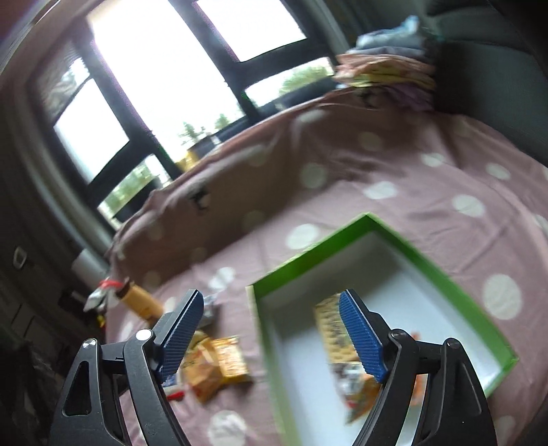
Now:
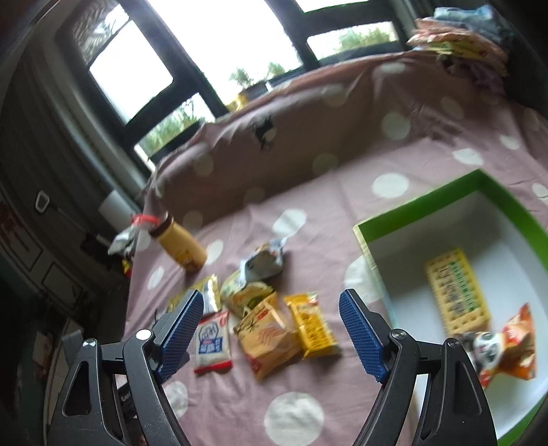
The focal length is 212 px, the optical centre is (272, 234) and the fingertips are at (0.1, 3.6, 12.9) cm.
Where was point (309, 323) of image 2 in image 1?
[228, 358]
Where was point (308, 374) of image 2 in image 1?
[233, 396]
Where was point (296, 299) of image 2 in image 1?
[221, 342]
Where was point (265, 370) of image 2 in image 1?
[205, 395]
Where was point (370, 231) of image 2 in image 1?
[266, 284]
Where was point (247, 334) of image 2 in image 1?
[189, 369]
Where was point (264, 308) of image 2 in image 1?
[198, 349]
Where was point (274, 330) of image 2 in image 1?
[206, 365]
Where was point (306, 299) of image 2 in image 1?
[228, 341]
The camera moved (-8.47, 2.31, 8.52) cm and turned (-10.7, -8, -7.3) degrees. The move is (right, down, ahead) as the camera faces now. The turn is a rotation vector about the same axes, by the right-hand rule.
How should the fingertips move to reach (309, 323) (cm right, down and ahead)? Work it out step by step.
Same point in image 1: (228, 358)
Lens distortion: too large to triangulate
Depth ~ 21.4 cm
Right of the camera ~ 4.1 cm
Down from the camera ~ 9.7 cm
From the fingertips = (right, down, depth) - fingertips = (4.1, 9.7, 21.4) - (0.1, 3.6, 12.9) = (4.0, 6.1, 8.5) cm
Would closing now pinch that exact spot? no
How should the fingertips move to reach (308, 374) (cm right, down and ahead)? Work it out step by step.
Same point in image 1: (233, 396)
Lens distortion: too large to triangulate
Depth ~ 19.1 cm
Right of the camera ~ 3.9 cm
Down from the camera ~ 15.2 cm
From the fingertips = (right, down, depth) - fingertips = (3.9, 15.2, 19.1) - (0.1, 3.6, 12.9) = (3.8, 11.6, 6.2) cm
Would closing now pinch that exact spot? no
